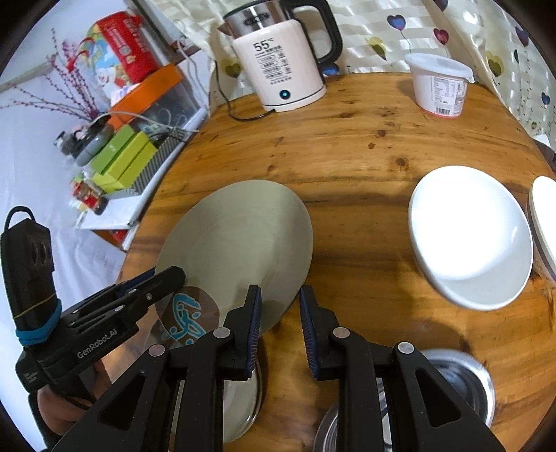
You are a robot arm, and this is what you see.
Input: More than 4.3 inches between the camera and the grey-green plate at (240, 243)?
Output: yep
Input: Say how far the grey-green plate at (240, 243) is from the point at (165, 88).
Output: 24.2 inches
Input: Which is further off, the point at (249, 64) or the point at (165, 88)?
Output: the point at (165, 88)
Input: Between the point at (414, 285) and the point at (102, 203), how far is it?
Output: 32.2 inches
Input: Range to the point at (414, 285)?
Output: 5.9 inches
